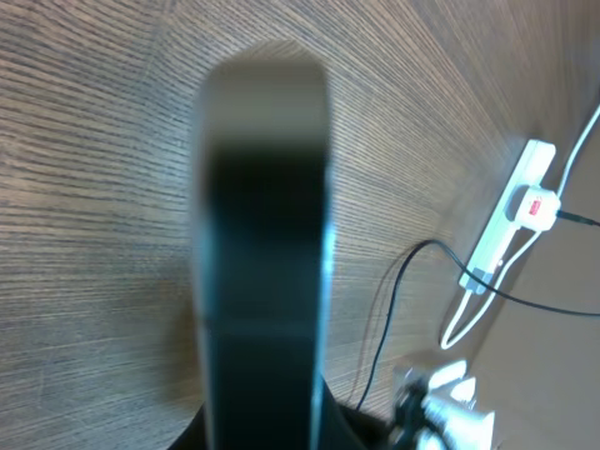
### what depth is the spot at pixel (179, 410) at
Approximately 22.0 centimetres.

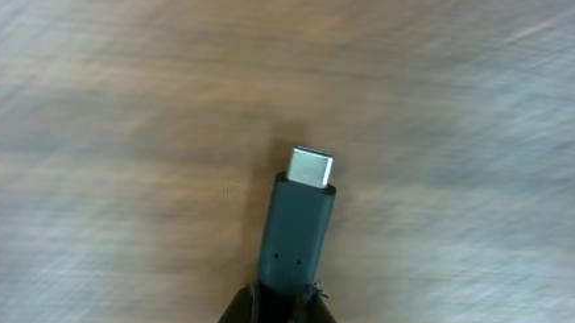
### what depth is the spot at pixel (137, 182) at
Approximately 8.5 centimetres.

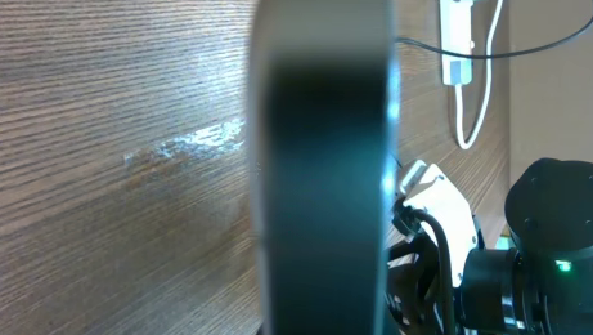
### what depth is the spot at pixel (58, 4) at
Approximately 16.8 centimetres.

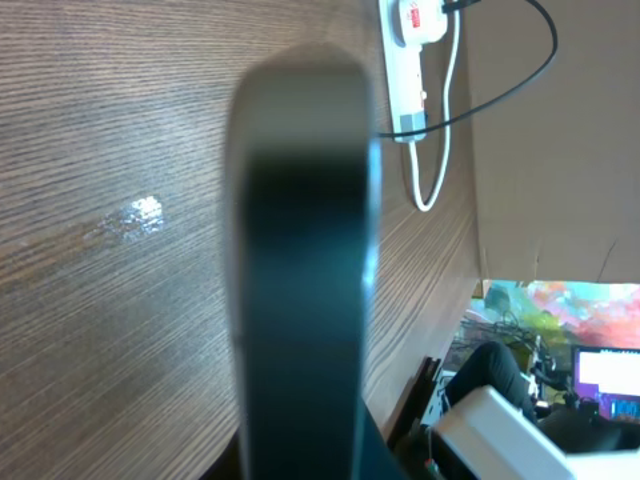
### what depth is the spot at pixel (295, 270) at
Approximately 4.5 centimetres.

